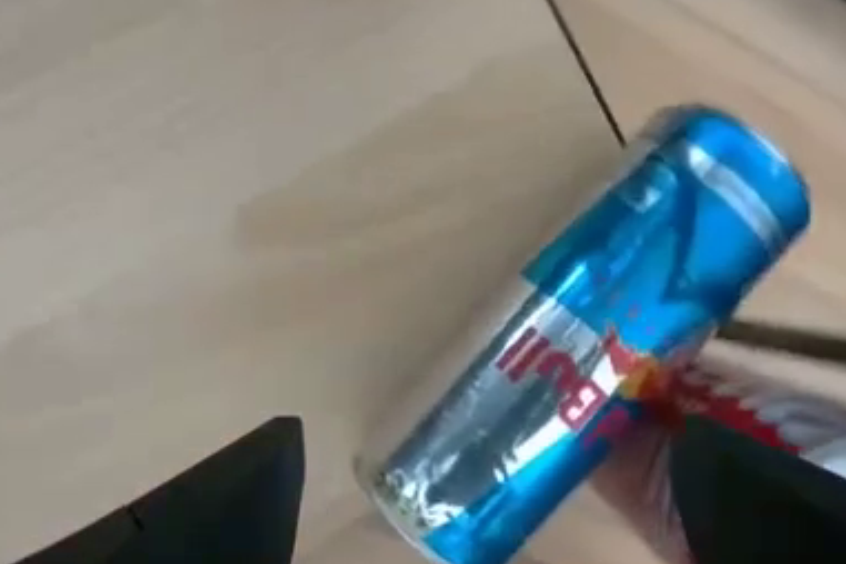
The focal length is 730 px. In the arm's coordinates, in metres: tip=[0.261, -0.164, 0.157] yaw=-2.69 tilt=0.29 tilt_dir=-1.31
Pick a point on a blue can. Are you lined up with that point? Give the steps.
Blue can: pixel (589, 378)
Going straight down, the gripper lands at: (445, 359)
Offset right in the image ~ 0.034 m
Offset up in the image ~ -0.002 m
Image right, in the arm's axes = (cos(yaw), sin(yaw)) = (cos(-2.69), sin(-2.69)) = (-0.900, -0.436)
Image up, in the arm's axes = (-sin(yaw), cos(yaw)) = (0.436, -0.900)
Move = offset right * image right + offset up * image up = 0.034 * (-0.900, -0.436) + (-0.002) * (0.436, -0.900) = (-0.031, -0.013) m
Goal = tip + move = (0.261, -0.164) + (-0.031, -0.013) = (0.230, -0.177) m
Length of the move = sqrt((-0.031)**2 + (-0.013)**2) = 0.034 m
Lined up (within 0.02 m)? 0.034 >= 0.02, so no
